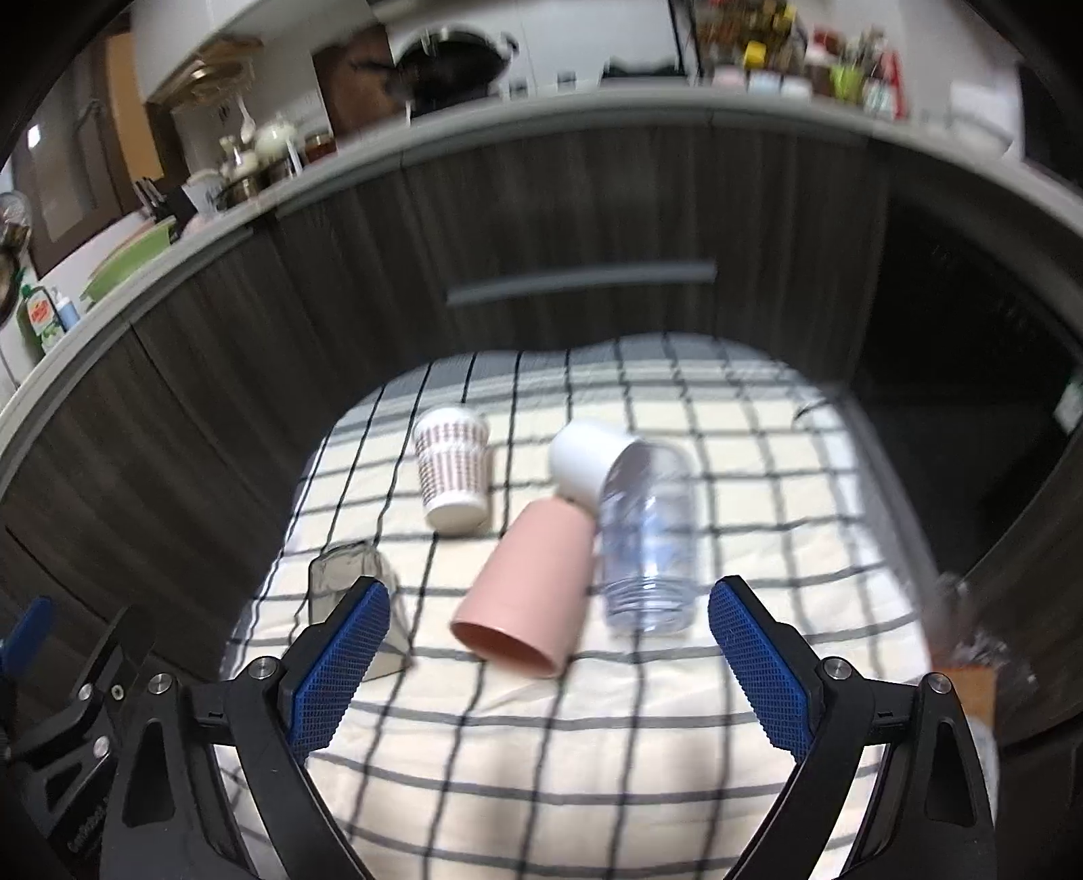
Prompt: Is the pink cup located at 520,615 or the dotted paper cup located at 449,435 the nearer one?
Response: The pink cup.

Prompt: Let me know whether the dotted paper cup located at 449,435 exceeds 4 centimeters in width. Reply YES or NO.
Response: YES.

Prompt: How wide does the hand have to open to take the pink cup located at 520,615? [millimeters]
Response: About 70 millimeters.

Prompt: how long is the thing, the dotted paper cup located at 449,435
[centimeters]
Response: About 11.1 centimeters.

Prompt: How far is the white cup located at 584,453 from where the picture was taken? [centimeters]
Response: About 31.0 centimeters.

